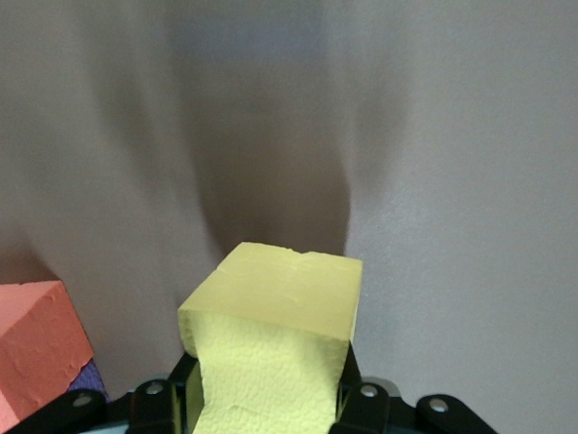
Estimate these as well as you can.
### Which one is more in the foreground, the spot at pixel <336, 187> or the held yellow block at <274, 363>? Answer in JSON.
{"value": "held yellow block at <274, 363>"}

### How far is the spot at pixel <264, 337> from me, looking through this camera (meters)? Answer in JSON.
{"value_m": 0.122}

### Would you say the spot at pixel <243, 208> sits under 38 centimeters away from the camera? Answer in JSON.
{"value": true}

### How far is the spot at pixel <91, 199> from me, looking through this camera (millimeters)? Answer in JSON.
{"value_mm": 207}

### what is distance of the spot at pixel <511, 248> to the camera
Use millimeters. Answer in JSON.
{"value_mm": 197}

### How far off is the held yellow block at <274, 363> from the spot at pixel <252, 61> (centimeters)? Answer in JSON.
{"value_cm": 12.8}

